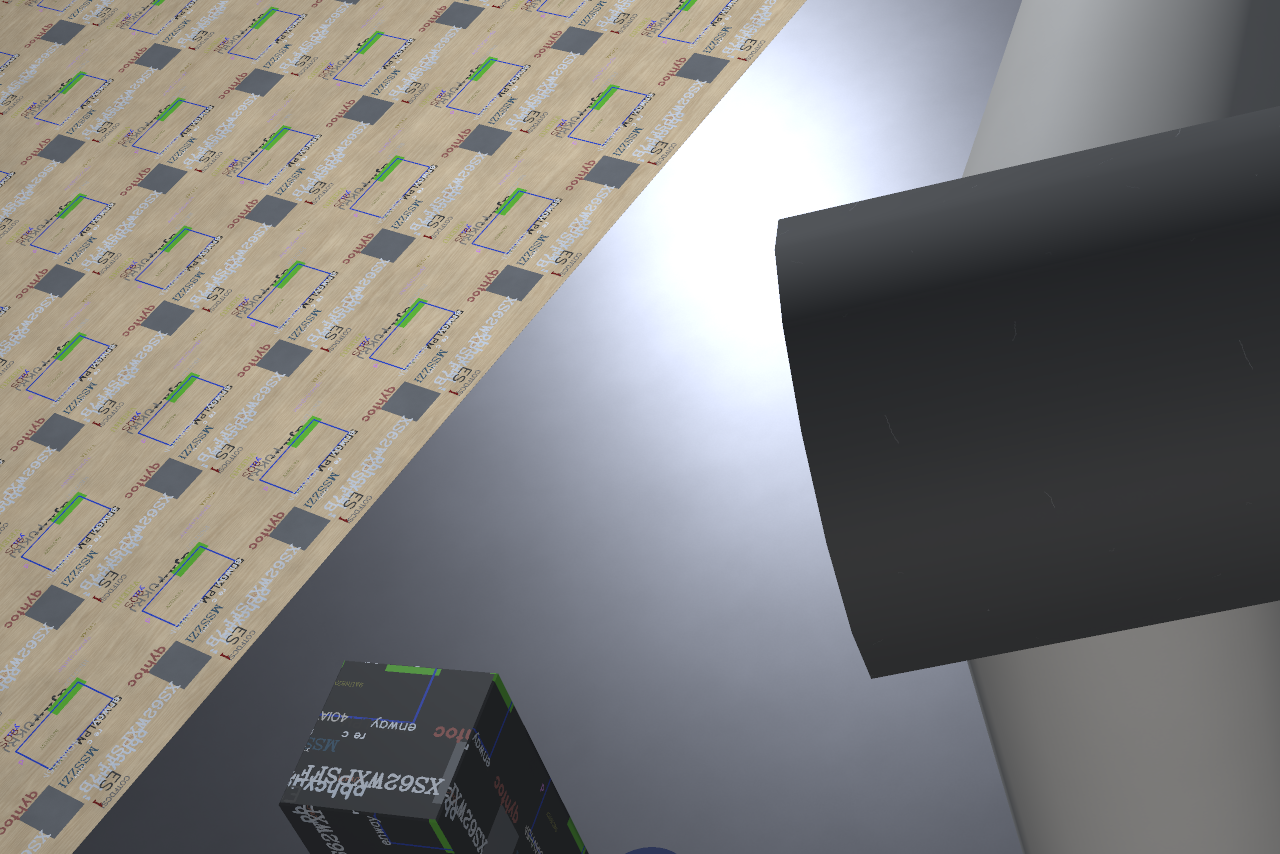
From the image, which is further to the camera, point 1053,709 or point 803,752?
point 803,752

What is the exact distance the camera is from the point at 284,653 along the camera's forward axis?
1.25 meters

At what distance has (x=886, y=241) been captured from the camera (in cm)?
49.5

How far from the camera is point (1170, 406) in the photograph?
468 millimetres

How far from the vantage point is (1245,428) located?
467 millimetres

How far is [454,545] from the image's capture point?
1273mm

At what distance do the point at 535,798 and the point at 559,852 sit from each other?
35mm

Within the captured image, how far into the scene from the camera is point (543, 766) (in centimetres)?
96.0

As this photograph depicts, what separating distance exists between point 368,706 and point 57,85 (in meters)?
2.46

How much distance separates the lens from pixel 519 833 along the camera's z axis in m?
0.94

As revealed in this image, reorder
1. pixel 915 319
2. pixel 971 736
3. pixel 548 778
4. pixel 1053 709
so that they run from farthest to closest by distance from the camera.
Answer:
pixel 971 736
pixel 548 778
pixel 1053 709
pixel 915 319

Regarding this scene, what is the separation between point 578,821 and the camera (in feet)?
3.70

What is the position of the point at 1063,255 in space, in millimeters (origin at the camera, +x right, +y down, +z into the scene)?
(84, -34, 479)

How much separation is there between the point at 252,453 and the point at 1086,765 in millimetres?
2112

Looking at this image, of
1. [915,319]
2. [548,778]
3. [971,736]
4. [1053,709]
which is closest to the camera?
[915,319]

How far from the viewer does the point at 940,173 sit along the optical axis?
1.37 meters

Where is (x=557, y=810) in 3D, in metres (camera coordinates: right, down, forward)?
(-0.033, 0.155, 0.974)

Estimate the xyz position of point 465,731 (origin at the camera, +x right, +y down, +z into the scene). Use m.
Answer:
(-0.065, 0.114, 0.903)

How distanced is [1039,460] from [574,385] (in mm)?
869

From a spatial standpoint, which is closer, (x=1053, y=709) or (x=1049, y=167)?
(x=1049, y=167)

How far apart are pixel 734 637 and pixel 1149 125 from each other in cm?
67.1

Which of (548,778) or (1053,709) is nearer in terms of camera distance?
(1053,709)
